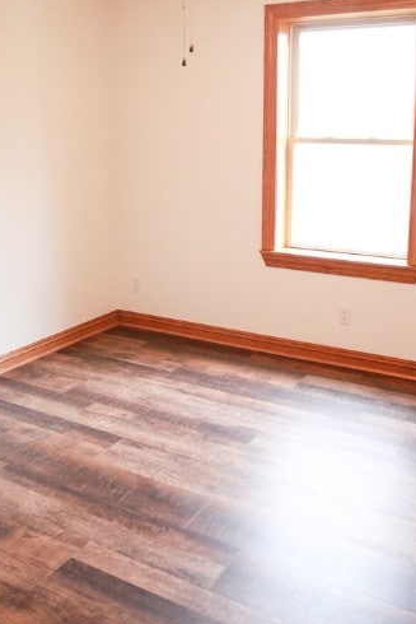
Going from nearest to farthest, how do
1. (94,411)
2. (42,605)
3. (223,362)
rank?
1. (42,605)
2. (94,411)
3. (223,362)

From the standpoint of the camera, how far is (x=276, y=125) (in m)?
4.20

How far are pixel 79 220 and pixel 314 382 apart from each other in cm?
207

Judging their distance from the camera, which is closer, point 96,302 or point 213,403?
point 213,403

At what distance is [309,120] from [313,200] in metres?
0.54

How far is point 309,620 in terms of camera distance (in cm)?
226

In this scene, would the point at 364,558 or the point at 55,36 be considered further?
the point at 55,36

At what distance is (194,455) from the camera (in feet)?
10.7

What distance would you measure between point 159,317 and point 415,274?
6.55 ft

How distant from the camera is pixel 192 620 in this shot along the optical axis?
225 cm

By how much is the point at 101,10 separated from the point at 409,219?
2700 mm

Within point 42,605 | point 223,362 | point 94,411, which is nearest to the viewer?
point 42,605

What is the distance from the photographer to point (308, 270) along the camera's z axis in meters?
4.37

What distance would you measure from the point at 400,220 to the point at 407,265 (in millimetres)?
300

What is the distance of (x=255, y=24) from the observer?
411cm

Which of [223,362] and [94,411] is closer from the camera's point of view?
[94,411]

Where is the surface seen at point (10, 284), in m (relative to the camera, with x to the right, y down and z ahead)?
(-1.31, -0.18, 4.25)

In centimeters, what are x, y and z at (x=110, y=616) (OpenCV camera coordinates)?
(-33, 101, 225)

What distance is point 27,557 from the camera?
252cm

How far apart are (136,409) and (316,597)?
1.66 m

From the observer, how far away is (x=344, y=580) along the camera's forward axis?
244 cm

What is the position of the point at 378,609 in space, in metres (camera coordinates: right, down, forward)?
(0.58, 1.00, 2.32)

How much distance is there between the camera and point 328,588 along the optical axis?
2402 mm
